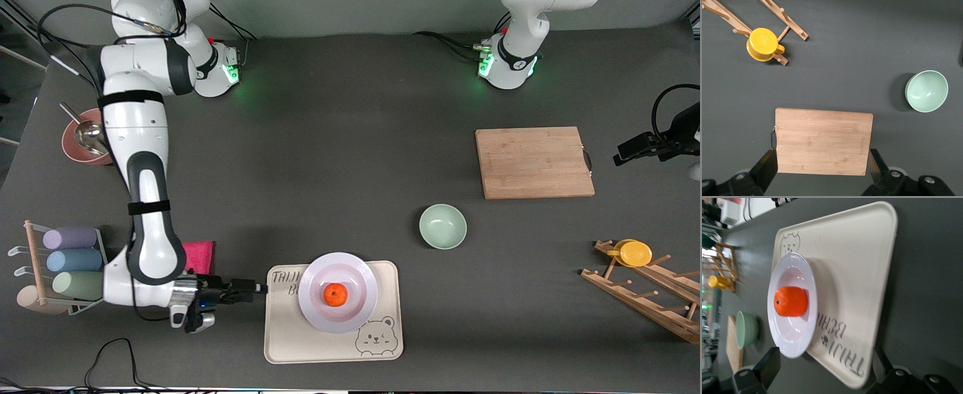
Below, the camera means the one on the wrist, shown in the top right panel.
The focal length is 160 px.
How distant is the cutting board @ (823, 141) from the gripper fingertips?
Answer: Roughly 39.5 cm
